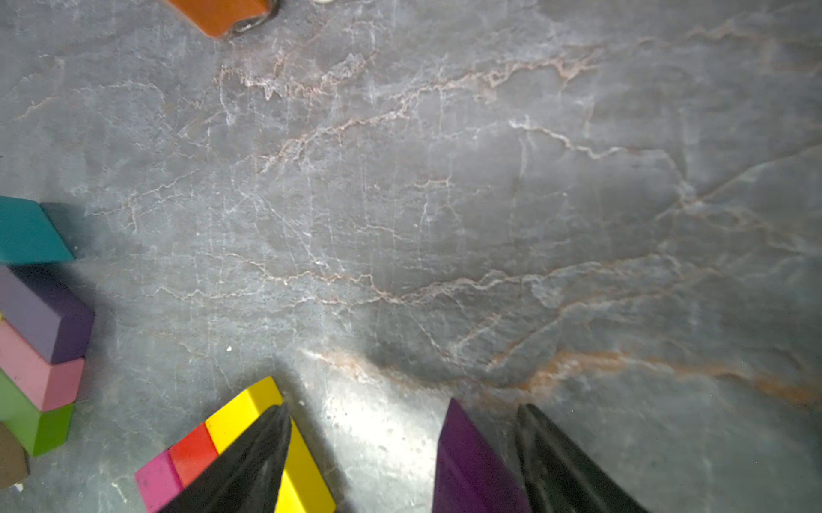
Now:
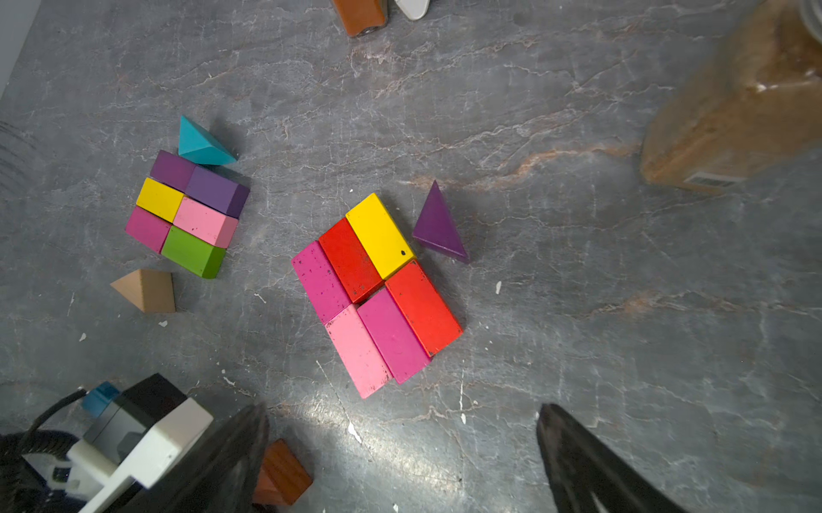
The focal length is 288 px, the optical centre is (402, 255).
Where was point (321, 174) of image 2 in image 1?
[185, 308]
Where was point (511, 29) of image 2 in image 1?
[531, 29]
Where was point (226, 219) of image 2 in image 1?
[53, 372]
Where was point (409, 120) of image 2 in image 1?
[320, 229]
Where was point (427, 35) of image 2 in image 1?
[352, 38]
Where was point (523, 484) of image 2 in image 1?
out of view
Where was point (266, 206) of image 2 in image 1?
[116, 346]
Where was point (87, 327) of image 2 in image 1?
out of view
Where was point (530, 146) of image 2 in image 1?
[560, 333]
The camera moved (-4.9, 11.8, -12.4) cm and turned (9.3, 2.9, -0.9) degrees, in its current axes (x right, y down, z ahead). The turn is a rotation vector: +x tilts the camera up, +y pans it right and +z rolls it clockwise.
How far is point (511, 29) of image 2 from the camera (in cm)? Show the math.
Same point in image 1: (531, 29)
Lens distortion: small, but non-square pixels can throw off triangulation
Depth ~ 23.6 cm
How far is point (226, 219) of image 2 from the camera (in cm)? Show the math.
Same point in image 1: (53, 372)
Lens distortion: small
Corrected for the turn = (53, 372) rotated by (-9.3, -2.9, 0.9) degrees = (-22, 435)
Shift in x = -22 - 226 = -248 px
Pixels from centre = -22 - 402 = -424 px
Depth = (focal length * move right - pixels from centre * move ahead) / shift = (288 * (-4.9) - (-424) * (-12.4)) / (-248) = (-1411.2 - 5257.6) / (-248) = -6668.8 / (-248) = 26.9 cm
